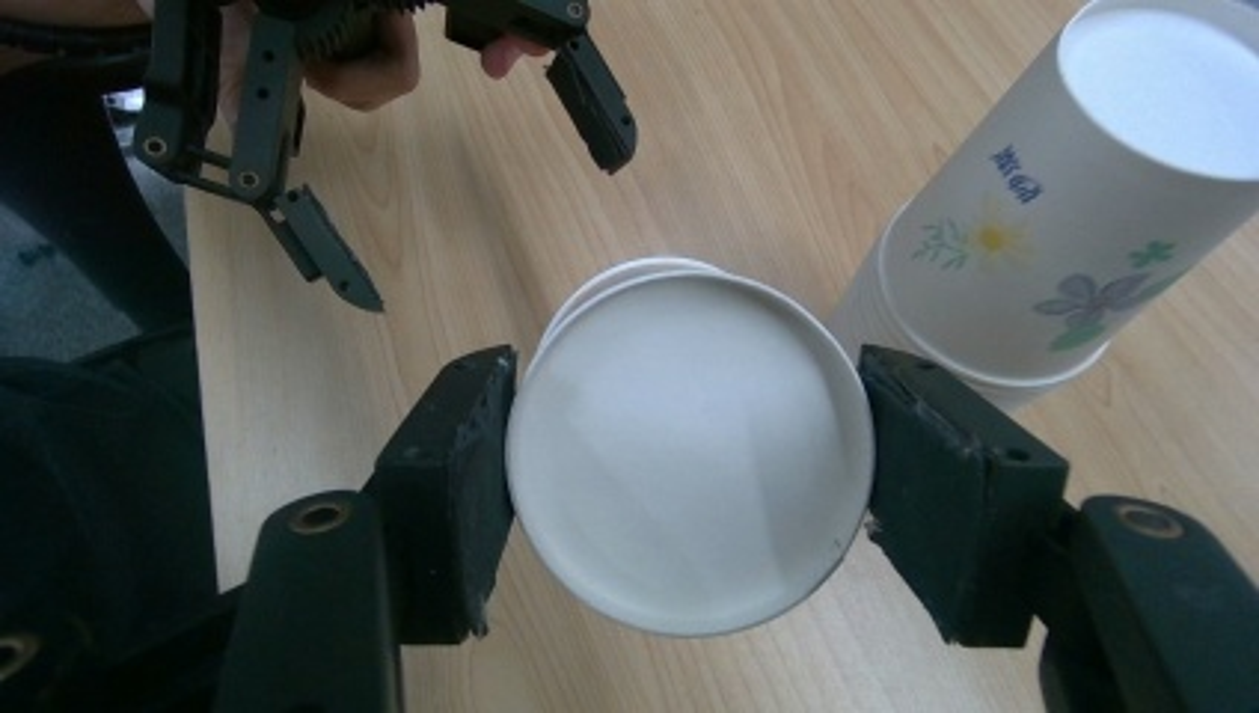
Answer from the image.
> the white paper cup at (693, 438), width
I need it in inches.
1.9 in
